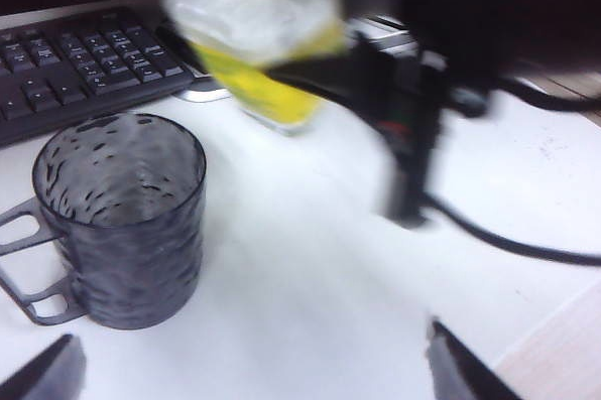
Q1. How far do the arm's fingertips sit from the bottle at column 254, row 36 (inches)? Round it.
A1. around 5 inches

